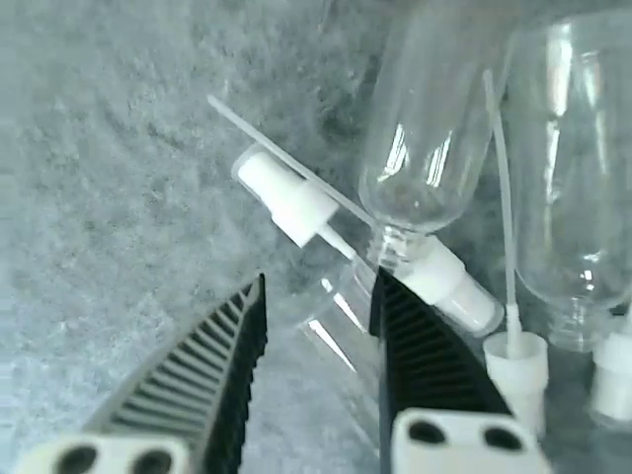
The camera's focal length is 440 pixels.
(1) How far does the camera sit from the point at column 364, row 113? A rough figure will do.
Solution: 7 inches or so.
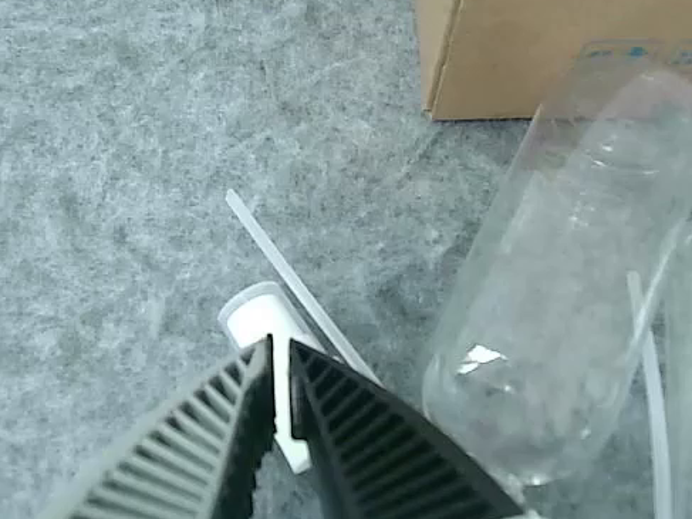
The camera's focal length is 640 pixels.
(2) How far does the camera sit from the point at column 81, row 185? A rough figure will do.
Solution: 7 inches or so.
